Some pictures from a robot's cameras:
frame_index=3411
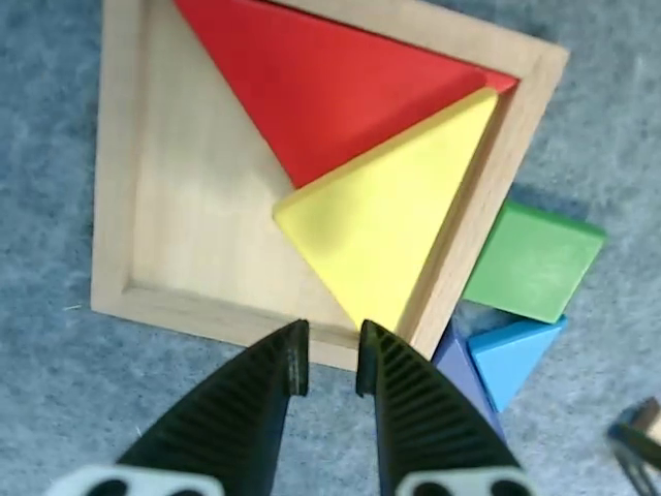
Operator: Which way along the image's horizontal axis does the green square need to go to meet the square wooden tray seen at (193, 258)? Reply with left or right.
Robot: left
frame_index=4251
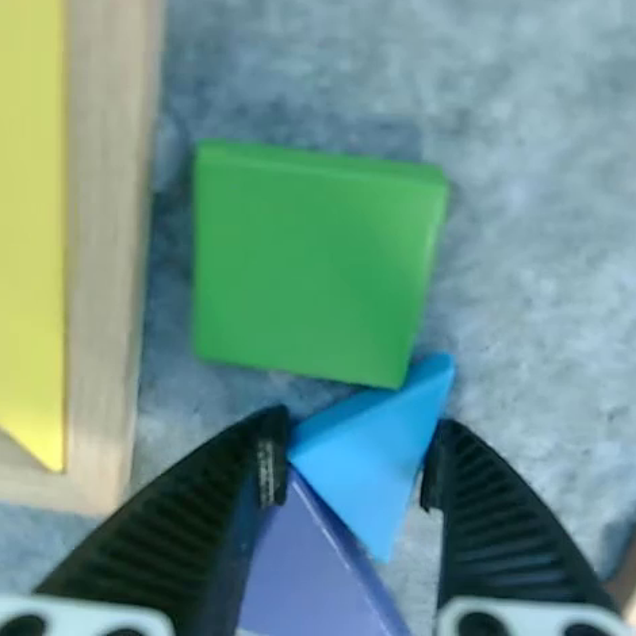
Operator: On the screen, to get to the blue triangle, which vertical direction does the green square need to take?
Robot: down
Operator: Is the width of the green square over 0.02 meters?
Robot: yes
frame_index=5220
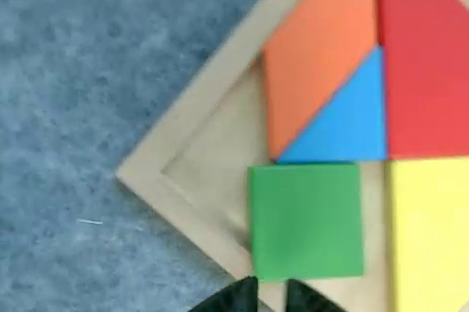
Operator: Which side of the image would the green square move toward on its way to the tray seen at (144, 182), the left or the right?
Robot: left
